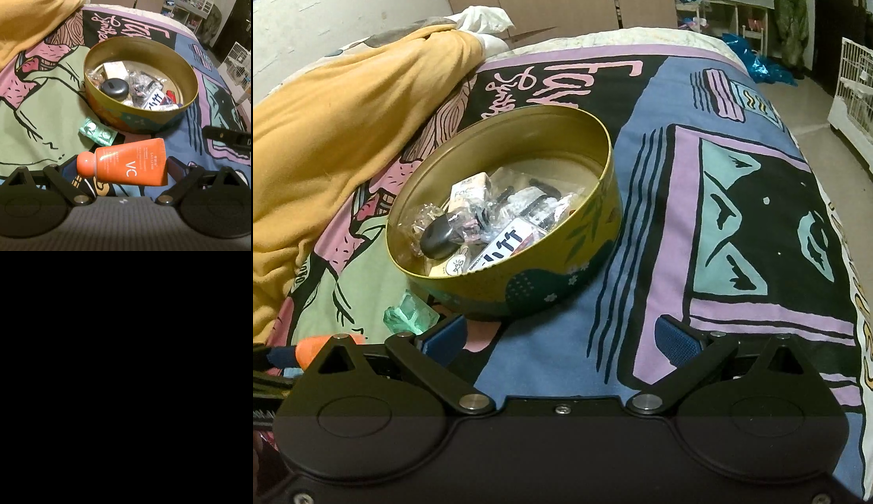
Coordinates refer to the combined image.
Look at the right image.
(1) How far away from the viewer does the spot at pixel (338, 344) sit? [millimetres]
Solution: Estimated at 68 mm.
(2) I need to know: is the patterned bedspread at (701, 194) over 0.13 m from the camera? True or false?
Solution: True
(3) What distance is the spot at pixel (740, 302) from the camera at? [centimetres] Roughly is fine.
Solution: It's 22 cm away.
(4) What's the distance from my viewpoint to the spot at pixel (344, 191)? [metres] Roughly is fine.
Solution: 0.47 m from the camera.
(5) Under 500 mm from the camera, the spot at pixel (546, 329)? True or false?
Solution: True
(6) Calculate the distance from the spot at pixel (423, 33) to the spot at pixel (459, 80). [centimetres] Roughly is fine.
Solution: Roughly 22 cm.
